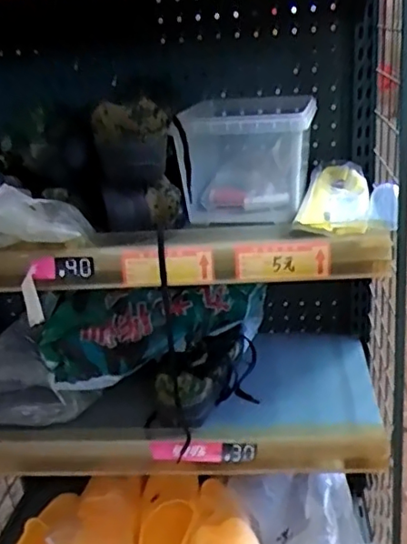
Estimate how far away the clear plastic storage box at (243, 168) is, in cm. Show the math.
Opposite edges: (168, 134), (310, 134)
True span ≈ 18.1 cm
Span in pixels = 310 − 168 = 142 px
Focal length ≈ 590 px
Depth = focal length × true span ÷ span in pixels = 590 × 18.1 ÷ 142 = 75.2 cm
